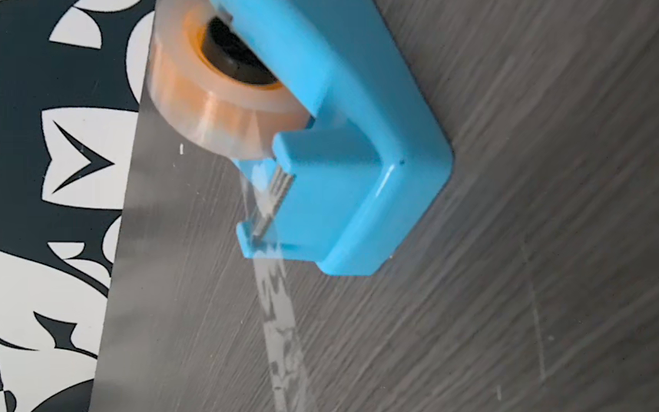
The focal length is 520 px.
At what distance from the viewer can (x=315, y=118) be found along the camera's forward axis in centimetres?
14.7

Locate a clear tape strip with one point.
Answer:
(291, 360)

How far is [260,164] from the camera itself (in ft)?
0.491

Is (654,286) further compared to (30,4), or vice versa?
(30,4)

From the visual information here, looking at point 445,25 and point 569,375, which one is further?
point 445,25

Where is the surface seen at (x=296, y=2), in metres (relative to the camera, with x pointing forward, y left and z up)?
(0.141, 0.009, 0.049)

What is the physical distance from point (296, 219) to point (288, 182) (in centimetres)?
1.2

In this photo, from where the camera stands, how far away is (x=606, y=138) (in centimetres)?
9.7

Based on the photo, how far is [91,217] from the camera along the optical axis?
55.5cm

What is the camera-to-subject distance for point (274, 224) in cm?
13.2

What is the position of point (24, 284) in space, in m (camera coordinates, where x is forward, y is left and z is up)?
(0.599, 0.360, -0.088)

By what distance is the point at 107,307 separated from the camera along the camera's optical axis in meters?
0.634

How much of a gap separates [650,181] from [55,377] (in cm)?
87.0

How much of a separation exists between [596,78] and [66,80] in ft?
1.422

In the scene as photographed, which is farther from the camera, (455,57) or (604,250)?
(455,57)

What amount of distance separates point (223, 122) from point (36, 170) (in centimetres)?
42.3

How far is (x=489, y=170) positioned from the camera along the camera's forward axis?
12.1cm

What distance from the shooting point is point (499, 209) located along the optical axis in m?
0.118
